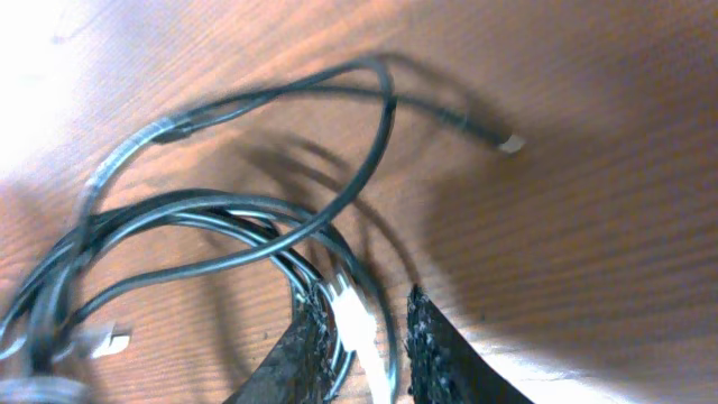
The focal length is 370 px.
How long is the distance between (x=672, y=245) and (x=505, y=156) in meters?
0.056

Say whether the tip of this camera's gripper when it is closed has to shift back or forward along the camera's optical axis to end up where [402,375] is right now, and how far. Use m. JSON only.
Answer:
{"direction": "forward", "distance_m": 0.050}

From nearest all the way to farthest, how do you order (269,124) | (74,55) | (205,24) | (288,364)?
(288,364), (269,124), (205,24), (74,55)

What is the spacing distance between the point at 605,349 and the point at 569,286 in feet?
0.068

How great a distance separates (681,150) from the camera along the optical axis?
109 millimetres

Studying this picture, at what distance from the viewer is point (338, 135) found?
0.177 m

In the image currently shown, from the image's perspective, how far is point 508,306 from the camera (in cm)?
12.8

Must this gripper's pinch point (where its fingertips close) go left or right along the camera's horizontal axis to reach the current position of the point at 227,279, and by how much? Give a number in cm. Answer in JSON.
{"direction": "left", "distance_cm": 7.2}

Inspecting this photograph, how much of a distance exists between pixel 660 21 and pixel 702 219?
0.064 metres

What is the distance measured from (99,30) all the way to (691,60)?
0.426 m

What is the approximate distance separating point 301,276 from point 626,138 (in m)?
0.134

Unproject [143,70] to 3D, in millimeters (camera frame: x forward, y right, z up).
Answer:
(285, -168, 103)

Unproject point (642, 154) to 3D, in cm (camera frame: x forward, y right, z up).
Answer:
(11.3, 9.0, 1.5)

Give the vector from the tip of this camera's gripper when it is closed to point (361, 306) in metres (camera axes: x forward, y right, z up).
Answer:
(0.058, 0.003, -0.010)

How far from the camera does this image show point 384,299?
0.153m

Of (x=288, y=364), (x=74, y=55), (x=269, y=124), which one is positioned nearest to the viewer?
(x=288, y=364)

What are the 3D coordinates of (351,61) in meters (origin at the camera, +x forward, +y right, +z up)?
(0.178, -0.002, 0.068)

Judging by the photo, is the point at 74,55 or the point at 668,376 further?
the point at 74,55

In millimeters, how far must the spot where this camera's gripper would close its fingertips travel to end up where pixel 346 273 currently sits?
64

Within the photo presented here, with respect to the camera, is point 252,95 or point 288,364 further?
point 252,95

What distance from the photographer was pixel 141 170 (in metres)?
0.266

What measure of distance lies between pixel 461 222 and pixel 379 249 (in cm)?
3.7

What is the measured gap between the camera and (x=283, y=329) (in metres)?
0.179

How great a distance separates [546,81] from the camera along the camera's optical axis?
0.131m

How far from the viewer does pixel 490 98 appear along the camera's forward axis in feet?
0.461

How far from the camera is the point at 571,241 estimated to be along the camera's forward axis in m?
0.120

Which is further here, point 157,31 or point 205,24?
point 157,31
